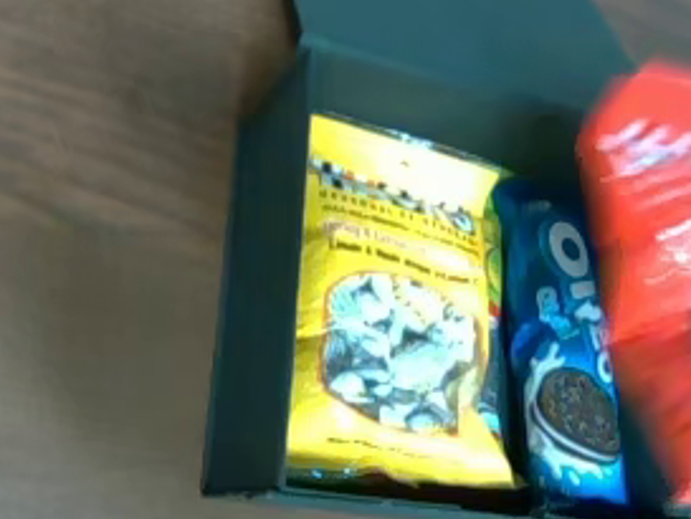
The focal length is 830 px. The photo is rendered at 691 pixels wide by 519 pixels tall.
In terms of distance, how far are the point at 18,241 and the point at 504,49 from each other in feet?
0.798

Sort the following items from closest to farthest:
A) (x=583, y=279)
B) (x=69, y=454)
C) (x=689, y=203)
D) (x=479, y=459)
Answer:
(x=689, y=203)
(x=69, y=454)
(x=479, y=459)
(x=583, y=279)

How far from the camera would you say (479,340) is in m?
0.392

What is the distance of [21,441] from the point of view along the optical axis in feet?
1.054

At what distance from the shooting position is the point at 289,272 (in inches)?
12.42

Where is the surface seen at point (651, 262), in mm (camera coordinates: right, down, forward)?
(100, 2, 292)

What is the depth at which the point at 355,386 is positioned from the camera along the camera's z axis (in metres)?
0.343

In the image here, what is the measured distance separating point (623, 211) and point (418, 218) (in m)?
0.112

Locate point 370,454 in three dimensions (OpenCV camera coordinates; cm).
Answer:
(1.0, 8.2, 34.4)

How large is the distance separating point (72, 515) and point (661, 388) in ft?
0.747

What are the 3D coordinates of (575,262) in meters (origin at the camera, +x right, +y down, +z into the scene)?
(0.111, 0.002, 0.426)

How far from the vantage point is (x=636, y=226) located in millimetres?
296

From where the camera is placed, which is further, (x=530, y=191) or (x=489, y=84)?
(x=530, y=191)

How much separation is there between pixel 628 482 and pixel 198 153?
0.248 metres

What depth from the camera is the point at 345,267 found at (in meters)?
0.355

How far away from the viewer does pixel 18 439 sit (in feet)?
1.053

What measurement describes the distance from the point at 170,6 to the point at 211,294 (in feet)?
0.484

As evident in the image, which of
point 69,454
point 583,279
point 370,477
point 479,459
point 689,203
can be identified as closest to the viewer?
point 689,203

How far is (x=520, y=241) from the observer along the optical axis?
42.9 cm

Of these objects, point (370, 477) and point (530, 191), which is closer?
point (370, 477)

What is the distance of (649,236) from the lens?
29.4 cm

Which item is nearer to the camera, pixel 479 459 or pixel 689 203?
pixel 689 203

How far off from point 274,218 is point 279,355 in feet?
0.211
